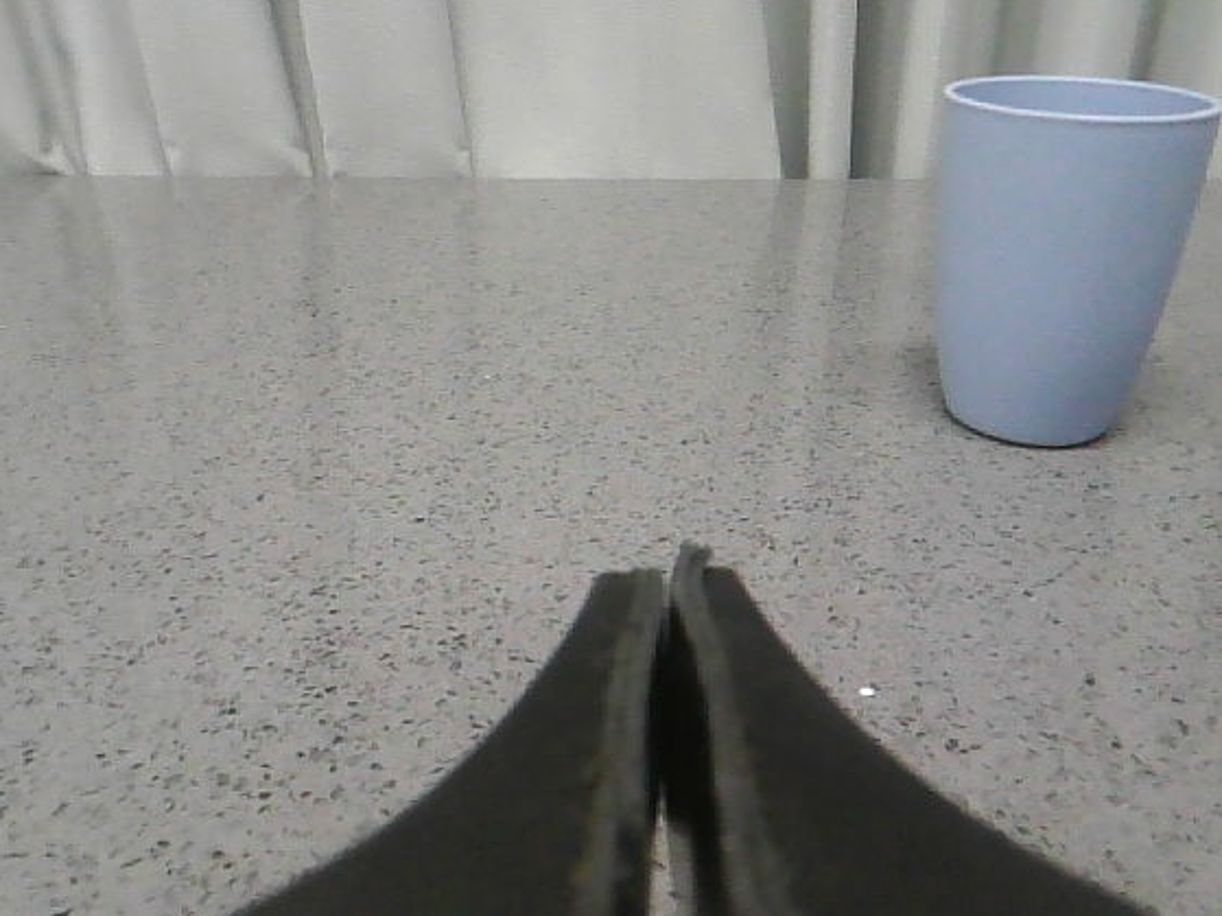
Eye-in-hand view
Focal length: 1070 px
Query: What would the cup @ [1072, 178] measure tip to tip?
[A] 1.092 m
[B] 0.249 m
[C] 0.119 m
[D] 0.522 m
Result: [C] 0.119 m
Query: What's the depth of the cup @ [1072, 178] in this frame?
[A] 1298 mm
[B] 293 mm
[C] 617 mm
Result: [B] 293 mm
